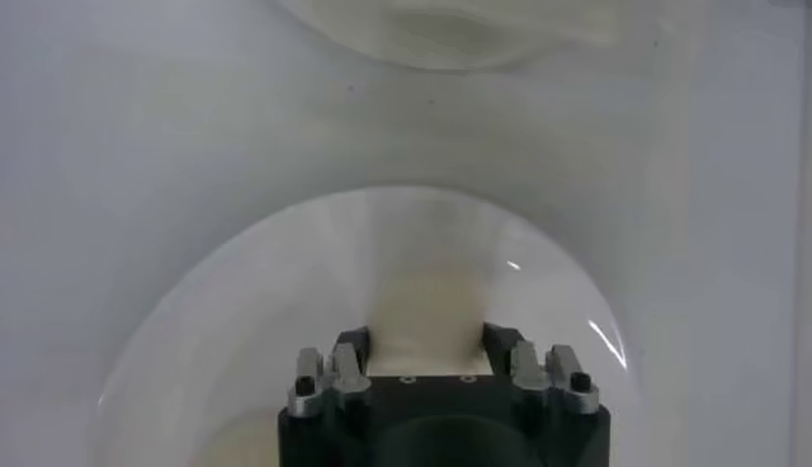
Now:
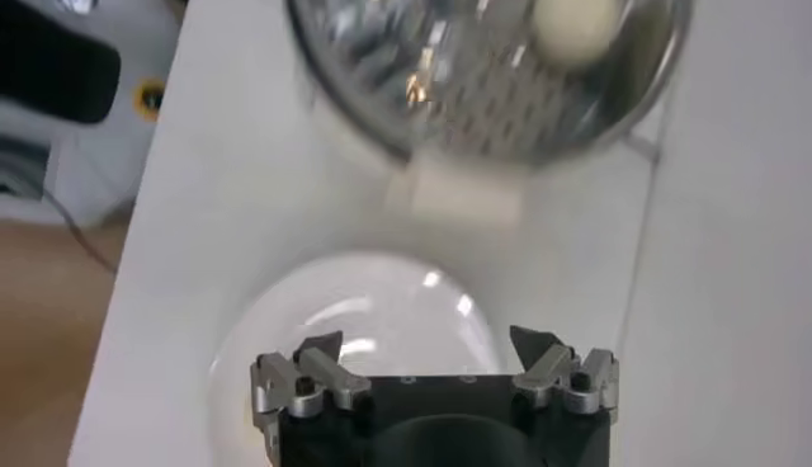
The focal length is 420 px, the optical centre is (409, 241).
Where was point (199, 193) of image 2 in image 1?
[19, 121]
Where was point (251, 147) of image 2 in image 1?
[116, 23]
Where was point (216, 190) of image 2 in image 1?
[55, 113]
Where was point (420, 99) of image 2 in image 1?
out of view
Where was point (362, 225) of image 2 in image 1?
[352, 149]
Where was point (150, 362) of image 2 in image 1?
out of view
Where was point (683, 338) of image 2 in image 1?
out of view
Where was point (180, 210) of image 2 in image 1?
out of view
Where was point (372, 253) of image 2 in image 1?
[379, 193]
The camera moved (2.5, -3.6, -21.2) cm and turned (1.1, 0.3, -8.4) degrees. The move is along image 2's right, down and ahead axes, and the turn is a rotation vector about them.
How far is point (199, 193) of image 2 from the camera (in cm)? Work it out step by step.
Same point in image 1: (19, 121)
Lens distortion: small
With the camera's turn undone = (19, 121) rotated by (-1.1, -0.3, 8.4) degrees = (39, 74)
Shift in x = 39 - 199 = -160 px
Pixels from centre = 39 - 409 = -370 px
Depth = (focal length * move right - pixels from centre * move ahead) / shift = (420 * 2.5 - (-370) * (-21.2)) / (-160) = (1050 - 7844) / (-160) = -6794 / (-160) = 42.5 cm
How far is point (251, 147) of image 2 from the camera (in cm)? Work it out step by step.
Same point in image 1: (116, 23)
Lens distortion: small
With the camera's turn undone = (116, 23) rotated by (-1.1, -0.3, 8.4) degrees = (150, -8)
Shift in y = -8 - 147 = -155 px
Pixels from centre = -8 - 241 = -249 px
Depth = (focal length * move down - pixels from centre * move ahead) / shift = (420 * (-3.6) - (-249) * (-21.2)) / (-155) = (-1512 - 5278.8) / (-155) = -6790.8 / (-155) = 43.8 cm
